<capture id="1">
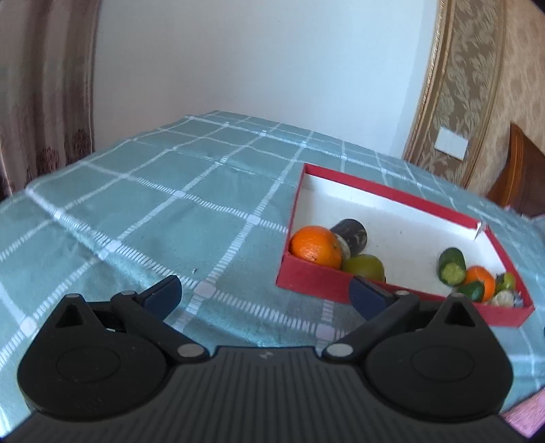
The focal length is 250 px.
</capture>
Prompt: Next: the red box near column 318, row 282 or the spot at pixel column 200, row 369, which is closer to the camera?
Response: the spot at pixel column 200, row 369

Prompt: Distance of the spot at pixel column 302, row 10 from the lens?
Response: 62.9 cm

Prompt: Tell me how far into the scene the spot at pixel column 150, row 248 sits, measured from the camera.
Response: 19.2 cm

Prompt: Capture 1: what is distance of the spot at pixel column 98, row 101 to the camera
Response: 76.1 cm

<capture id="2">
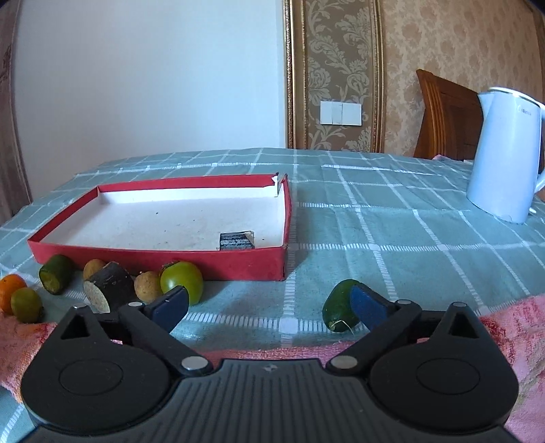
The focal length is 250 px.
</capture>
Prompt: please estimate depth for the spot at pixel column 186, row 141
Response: 89.2 cm

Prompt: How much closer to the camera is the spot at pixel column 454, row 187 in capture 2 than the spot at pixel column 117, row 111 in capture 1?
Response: 36.0 cm

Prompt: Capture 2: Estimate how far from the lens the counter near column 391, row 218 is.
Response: 31.3 cm

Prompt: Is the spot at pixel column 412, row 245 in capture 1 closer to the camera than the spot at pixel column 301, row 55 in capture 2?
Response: yes

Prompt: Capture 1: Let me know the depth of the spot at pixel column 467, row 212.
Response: 42.1 cm

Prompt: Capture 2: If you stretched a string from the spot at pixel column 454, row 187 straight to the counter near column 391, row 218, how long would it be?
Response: 27.0 cm

